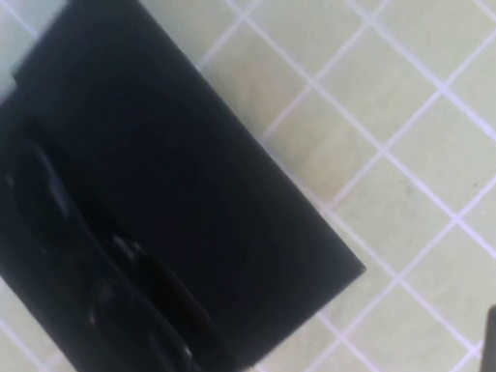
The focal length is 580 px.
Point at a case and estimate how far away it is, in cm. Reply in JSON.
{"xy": [223, 193], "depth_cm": 24.5}
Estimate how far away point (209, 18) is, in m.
0.299
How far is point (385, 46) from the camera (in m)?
0.289
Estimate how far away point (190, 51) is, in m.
0.300
